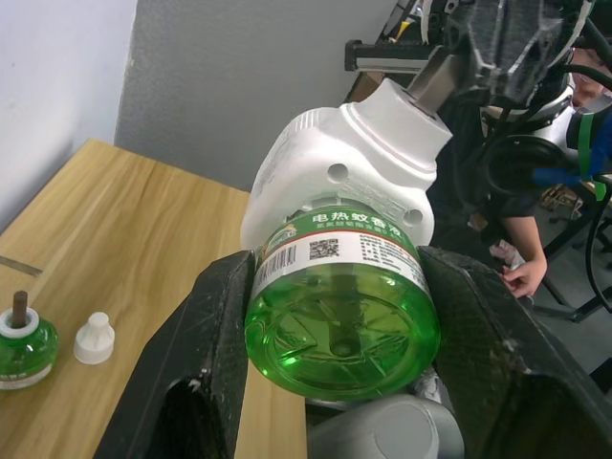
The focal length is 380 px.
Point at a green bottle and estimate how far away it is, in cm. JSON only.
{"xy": [340, 325], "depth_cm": 8.0}
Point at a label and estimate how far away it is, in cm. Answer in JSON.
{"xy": [337, 234], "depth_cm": 8.2}
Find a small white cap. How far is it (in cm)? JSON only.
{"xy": [94, 341], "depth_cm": 27.5}
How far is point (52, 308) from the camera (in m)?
0.302
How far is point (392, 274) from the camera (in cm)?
7.5
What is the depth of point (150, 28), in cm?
58.0
